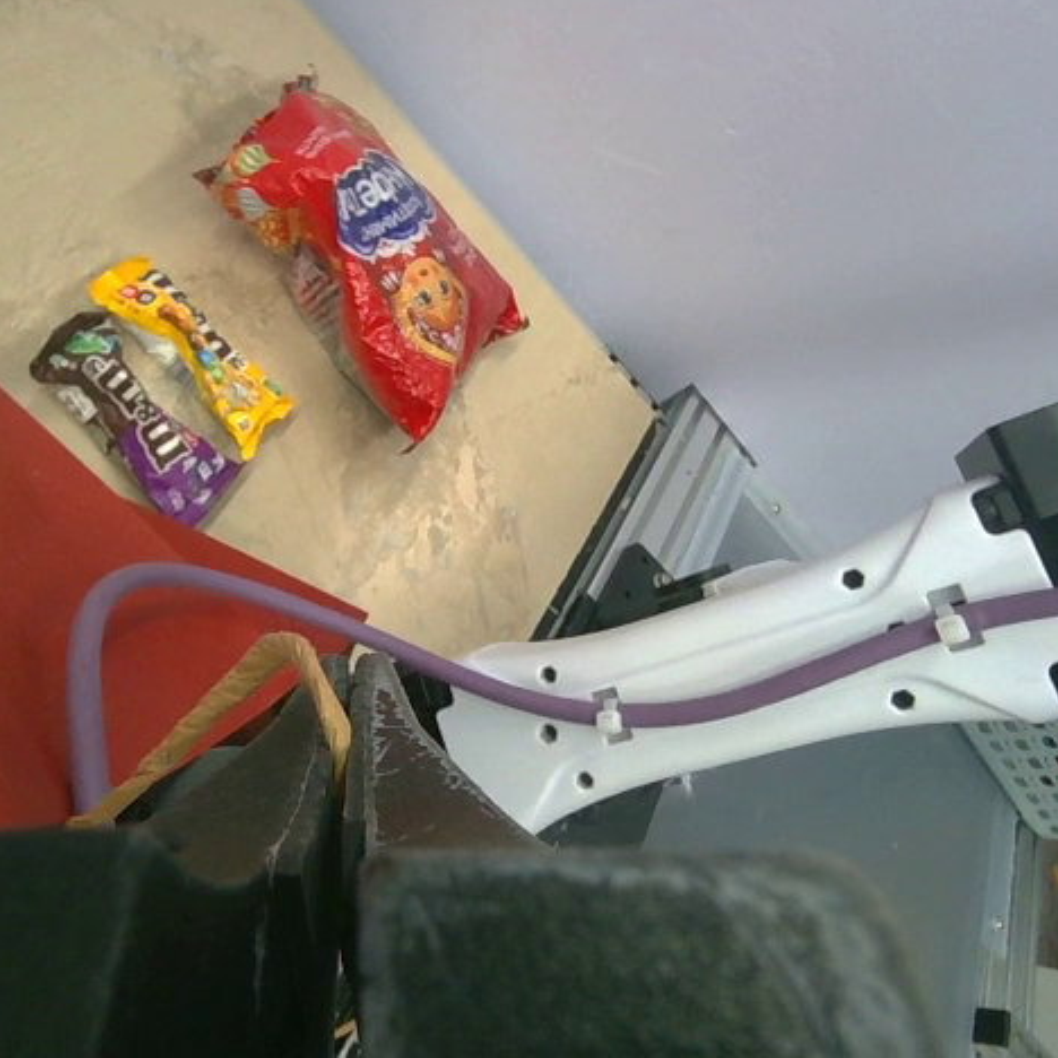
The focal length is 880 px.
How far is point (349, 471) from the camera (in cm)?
56.1
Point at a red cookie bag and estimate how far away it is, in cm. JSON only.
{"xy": [394, 288], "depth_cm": 52.0}
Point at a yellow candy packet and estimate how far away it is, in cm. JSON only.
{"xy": [132, 290], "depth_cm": 48.6}
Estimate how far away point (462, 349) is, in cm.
55.1
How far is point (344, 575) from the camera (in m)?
0.535
